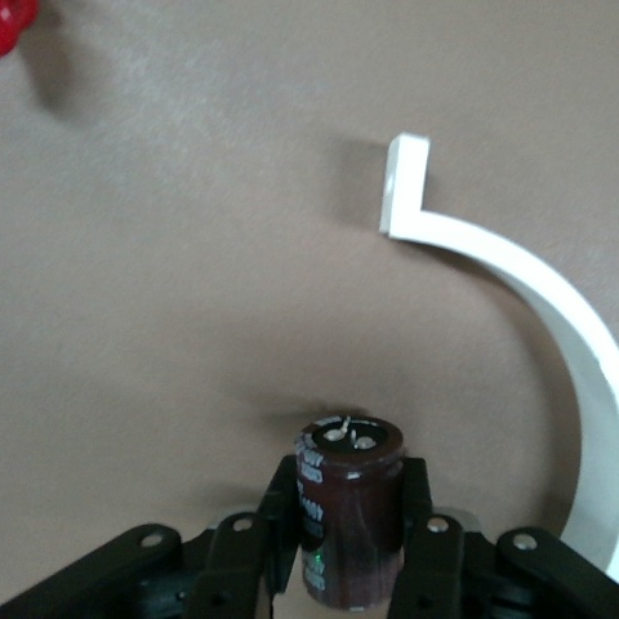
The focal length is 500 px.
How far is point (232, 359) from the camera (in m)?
0.15
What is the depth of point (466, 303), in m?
0.16
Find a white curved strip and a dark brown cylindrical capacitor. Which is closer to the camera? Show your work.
White curved strip: pixel (604, 522), depth ~ 15.6 cm
Dark brown cylindrical capacitor: pixel (348, 454), depth ~ 12.5 cm
Comparison: 12.5 < 15.6
Closer: dark brown cylindrical capacitor
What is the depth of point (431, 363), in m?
0.16
